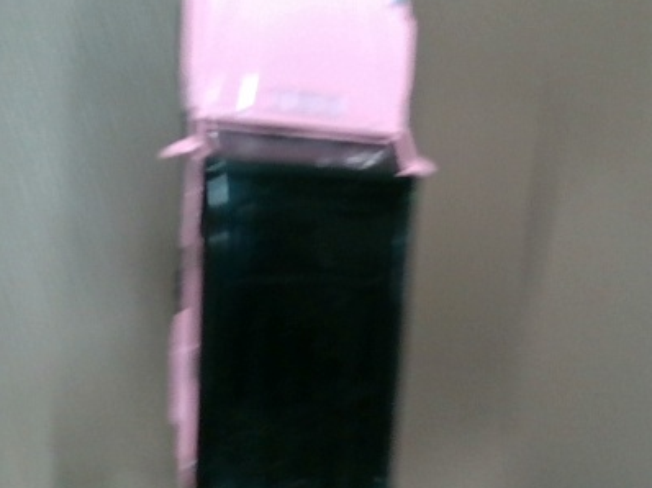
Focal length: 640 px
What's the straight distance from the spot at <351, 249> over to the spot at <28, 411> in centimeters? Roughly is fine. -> Looks like 9 centimetres.
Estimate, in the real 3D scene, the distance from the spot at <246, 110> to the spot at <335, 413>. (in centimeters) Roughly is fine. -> My estimate is 6 centimetres.
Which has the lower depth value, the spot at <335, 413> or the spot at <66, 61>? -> That's the spot at <335, 413>.
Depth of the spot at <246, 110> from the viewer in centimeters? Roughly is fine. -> Its depth is about 13 centimetres.
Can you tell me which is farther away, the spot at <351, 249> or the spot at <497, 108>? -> The spot at <497, 108>, it's more distant.
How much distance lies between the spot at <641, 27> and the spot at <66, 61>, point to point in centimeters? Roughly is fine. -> 15 centimetres or so.
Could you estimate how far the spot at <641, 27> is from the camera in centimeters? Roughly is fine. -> Depth: 18 centimetres.
